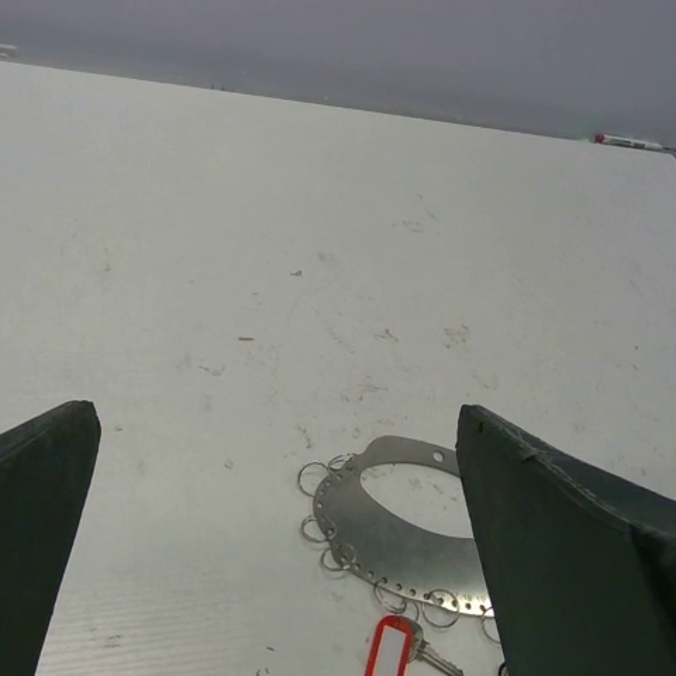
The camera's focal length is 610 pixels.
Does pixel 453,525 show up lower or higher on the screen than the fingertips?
lower
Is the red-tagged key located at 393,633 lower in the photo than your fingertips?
yes
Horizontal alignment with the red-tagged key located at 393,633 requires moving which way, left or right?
right
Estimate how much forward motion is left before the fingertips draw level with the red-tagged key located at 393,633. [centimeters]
1.8 cm
